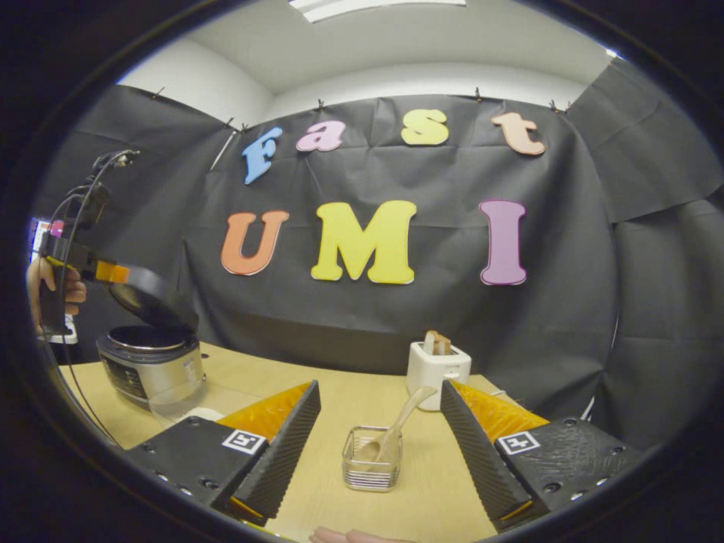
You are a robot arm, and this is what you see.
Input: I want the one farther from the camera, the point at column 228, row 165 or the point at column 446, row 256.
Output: The point at column 228, row 165.
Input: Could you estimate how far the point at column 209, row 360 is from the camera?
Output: 70.6 centimeters.
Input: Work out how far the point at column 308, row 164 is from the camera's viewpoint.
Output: 99.4 centimeters.
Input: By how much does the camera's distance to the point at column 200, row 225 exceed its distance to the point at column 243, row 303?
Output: 16.1 centimeters.
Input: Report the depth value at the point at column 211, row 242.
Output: 102.3 centimeters.
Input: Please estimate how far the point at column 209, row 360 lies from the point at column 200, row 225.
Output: 76.7 centimeters.
